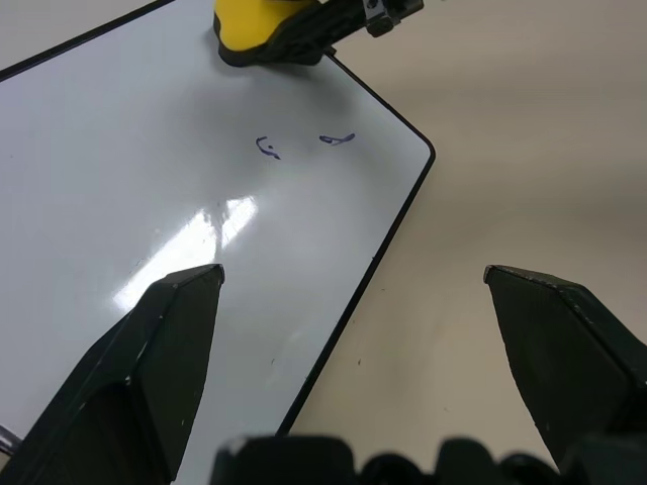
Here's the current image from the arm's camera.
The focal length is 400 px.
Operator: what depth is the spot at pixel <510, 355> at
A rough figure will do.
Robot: 4 in
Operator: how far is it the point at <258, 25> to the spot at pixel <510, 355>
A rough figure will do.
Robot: 8 in
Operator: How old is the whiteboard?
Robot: I can't tell its age from the photo.
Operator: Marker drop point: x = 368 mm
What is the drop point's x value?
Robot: 368 mm
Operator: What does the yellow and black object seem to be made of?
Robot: Probably plastic
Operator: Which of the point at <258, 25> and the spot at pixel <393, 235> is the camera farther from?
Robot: The spot at pixel <393, 235>
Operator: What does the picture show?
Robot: A wrist or gripper camera's view of a glossy white board with a black edge and two small ink marks, on a beige surface, with a yellow and black object at the top and dark gripper fingers in front.
